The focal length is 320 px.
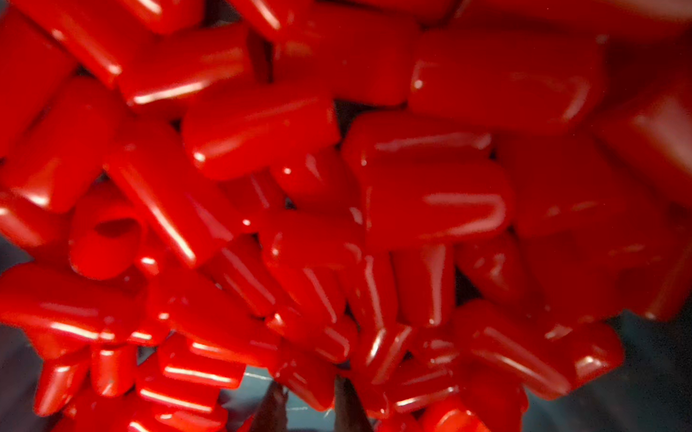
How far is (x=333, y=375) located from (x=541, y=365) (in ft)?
0.168

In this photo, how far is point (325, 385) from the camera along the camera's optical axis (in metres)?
0.090

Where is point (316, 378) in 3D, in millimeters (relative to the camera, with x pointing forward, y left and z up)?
(87, 9, -42)

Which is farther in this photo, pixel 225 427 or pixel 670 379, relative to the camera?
pixel 225 427

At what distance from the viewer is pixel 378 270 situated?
0.225 feet

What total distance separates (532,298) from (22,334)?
12.0 centimetres

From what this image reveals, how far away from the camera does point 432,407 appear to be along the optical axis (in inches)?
4.11

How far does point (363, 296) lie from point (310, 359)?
0.028 m

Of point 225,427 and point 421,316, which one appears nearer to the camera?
point 421,316

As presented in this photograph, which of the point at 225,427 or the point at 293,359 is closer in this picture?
the point at 293,359

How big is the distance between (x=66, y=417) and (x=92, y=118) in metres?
0.092

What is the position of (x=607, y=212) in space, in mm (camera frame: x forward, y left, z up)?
(59, -43, 0)

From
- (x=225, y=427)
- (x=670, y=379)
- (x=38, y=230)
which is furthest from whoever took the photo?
(x=225, y=427)

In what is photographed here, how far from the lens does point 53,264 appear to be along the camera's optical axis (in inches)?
2.34

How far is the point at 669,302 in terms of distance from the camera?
0.070m

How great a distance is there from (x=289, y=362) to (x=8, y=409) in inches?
2.85

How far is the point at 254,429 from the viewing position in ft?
0.253

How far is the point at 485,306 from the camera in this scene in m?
0.077

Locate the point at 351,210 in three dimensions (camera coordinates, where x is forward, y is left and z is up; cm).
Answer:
(6.2, -0.1, 0.1)

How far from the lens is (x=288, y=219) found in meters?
0.061

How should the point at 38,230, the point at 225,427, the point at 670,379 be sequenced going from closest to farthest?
the point at 38,230, the point at 670,379, the point at 225,427

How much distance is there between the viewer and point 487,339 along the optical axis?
0.074 metres

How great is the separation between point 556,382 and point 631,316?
0.97 inches
